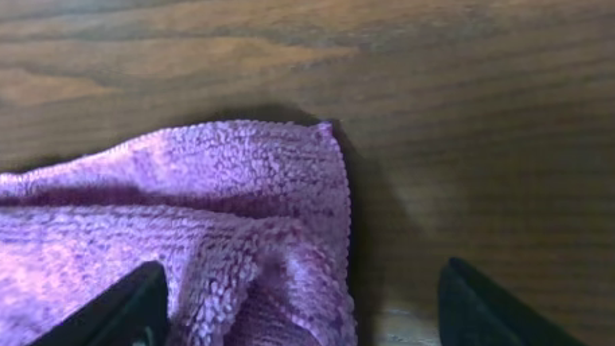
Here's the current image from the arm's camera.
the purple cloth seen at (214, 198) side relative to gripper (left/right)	Left
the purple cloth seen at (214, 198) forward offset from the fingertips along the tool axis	0.03 m
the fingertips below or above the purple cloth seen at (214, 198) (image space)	Below
